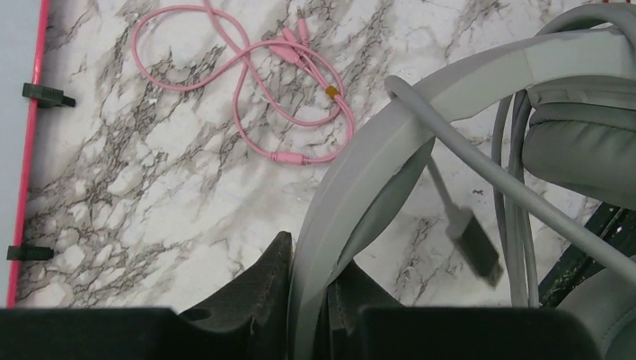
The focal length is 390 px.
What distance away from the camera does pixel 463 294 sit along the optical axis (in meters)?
0.345

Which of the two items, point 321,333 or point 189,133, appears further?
point 189,133

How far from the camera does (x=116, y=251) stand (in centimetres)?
38.1

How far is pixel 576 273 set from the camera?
0.337 meters

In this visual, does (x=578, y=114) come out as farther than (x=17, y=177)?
No

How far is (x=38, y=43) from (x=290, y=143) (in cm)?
26.1

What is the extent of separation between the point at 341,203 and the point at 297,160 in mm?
272

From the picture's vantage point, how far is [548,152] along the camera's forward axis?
0.124m

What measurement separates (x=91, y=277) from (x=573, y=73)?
1.383 feet

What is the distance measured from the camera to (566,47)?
0.095 m

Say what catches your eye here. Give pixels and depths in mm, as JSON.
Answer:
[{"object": "grey headphones", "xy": [448, 90], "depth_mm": 93}]

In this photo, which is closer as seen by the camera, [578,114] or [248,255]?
[578,114]

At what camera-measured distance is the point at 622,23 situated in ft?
0.314

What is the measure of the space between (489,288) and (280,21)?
12.81 inches

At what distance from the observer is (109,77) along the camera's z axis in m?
0.406

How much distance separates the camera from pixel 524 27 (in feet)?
1.217

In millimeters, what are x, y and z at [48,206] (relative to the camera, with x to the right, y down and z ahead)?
(-270, 26, 394)

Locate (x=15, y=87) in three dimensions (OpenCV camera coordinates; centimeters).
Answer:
(-28.2, -8.6, 37.0)
